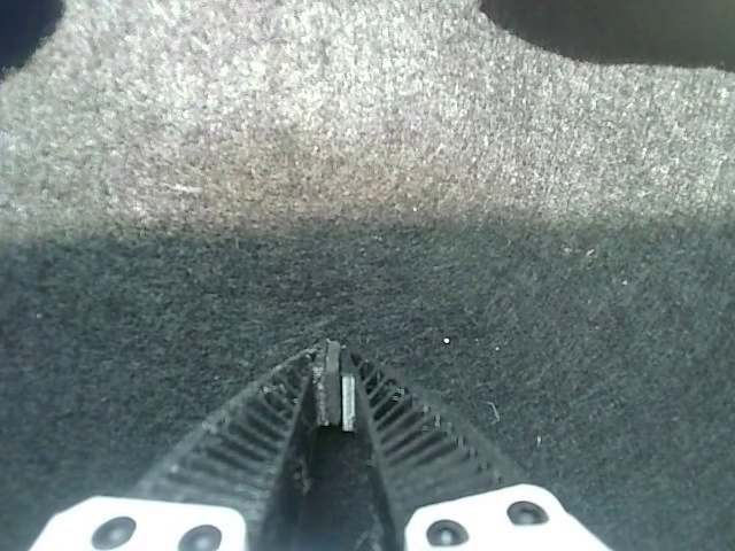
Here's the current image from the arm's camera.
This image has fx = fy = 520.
Question: I'd like the distance from the camera to the bare table at (369, 138). Roughly is fine. Answer in a sentence.
Answer: That's 0.13 m.

Question: Identify whichever of pixel (341, 466) and pixel (420, 475) lies farther from the camera. Tell me briefly.
Answer: Pixel (341, 466).

Question: distance from camera to pixel (563, 69)? Roughly is fine. Answer in a sentence.
Answer: I'd say 0.13 m.

Question: Give the depth of pixel (44, 281) relative to the camera. Roughly is fine. Tell me briefly.
Answer: Estimated at 0.13 m.

Question: What distance separates pixel (546, 223) from the camera? Roughly is fine. Tell me briefly.
Answer: About 0.13 m from the camera.

Question: Can you measure the bare table at (369, 138) to pixel (341, 466)? Roughly is fine. Tell me briefly.
Answer: Approximately 0.08 m.

